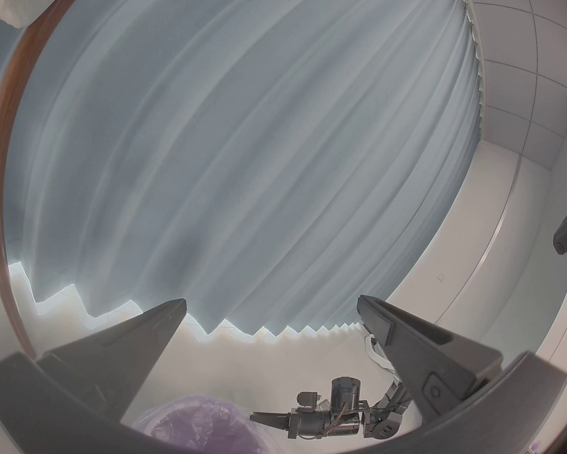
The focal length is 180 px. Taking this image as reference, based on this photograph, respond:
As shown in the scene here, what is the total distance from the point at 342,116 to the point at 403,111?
289 millimetres

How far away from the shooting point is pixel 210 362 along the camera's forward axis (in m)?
0.572

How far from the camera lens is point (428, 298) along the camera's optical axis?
1.556m

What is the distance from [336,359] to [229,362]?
813 mm

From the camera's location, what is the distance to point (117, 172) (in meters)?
0.286

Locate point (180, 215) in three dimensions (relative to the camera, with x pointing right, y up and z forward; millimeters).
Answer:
(-259, 27, 426)

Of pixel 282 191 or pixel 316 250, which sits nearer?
pixel 282 191

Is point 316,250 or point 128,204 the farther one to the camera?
point 316,250

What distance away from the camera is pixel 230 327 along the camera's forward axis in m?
0.808

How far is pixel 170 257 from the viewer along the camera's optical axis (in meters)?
0.459

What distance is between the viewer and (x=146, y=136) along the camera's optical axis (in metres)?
0.270

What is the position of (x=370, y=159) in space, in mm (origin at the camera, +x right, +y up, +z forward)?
(302, 226, 584)

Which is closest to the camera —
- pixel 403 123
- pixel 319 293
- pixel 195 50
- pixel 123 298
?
pixel 195 50

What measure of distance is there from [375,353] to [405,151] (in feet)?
5.214

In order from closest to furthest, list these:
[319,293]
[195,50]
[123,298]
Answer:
[195,50] < [123,298] < [319,293]

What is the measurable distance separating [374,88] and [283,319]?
3.502 feet

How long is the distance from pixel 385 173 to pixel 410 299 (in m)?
1.681

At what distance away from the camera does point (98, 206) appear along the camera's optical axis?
298 mm

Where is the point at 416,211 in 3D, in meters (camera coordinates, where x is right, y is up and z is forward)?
(0.825, 0.079, 1.011)

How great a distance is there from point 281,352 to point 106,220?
0.962m

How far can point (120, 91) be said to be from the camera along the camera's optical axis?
0.681 feet

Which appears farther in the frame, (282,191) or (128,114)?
(282,191)

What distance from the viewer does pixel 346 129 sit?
1.650 feet
